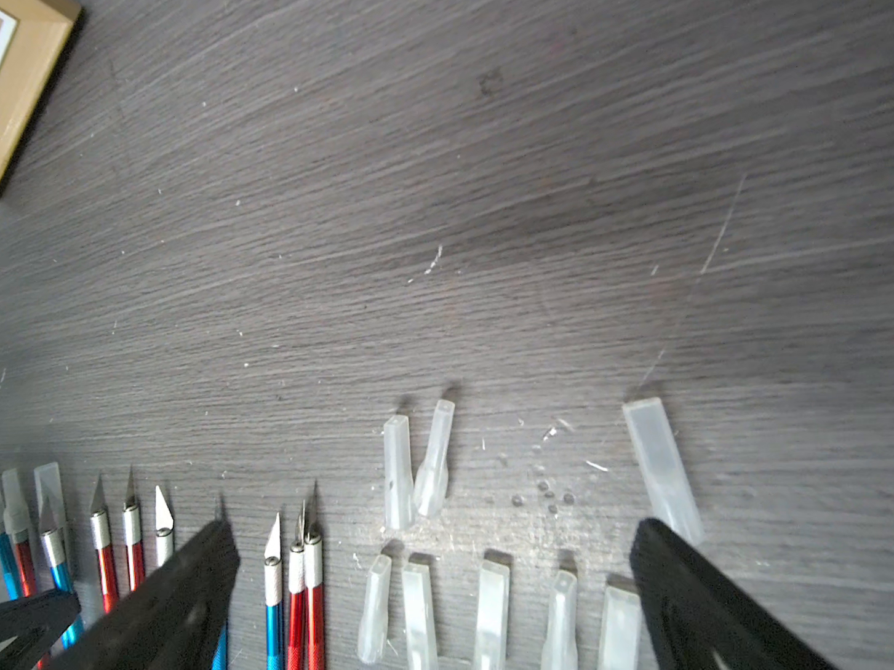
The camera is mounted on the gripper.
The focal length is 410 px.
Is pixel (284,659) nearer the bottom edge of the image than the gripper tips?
yes
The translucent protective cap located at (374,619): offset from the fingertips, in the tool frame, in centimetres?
left: 3.1 cm, then down: 10.8 cm, then forward: 4.1 cm
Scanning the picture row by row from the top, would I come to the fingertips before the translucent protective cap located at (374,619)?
yes
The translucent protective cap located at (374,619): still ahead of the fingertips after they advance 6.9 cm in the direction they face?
no
